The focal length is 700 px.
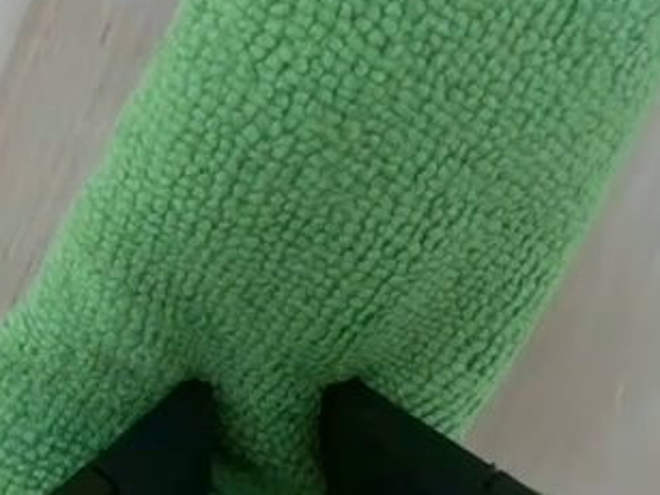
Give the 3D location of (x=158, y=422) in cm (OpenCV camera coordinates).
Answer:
(-2.1, 2.2, 8.3)

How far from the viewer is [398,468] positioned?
7.7 cm

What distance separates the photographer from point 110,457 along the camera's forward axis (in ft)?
0.24

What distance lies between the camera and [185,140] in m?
0.09

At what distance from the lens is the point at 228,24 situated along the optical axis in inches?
3.60

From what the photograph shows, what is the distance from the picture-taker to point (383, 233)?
0.309ft

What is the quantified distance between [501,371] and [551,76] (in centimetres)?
3.9

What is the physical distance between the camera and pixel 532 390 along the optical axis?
0.351 feet

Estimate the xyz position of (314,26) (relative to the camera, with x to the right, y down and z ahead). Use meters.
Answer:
(-0.002, -0.028, 0.091)

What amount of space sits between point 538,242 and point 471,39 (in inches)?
1.11

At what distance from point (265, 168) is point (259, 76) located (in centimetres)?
1.2

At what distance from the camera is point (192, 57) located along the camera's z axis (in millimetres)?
92

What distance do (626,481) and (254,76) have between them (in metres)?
0.08

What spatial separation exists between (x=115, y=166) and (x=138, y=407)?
3.4 cm

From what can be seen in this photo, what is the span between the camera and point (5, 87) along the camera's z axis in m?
0.10

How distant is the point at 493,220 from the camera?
98 mm

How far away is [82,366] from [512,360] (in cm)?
6.0

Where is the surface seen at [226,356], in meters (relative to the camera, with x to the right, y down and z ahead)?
(-0.014, 0.015, 0.094)
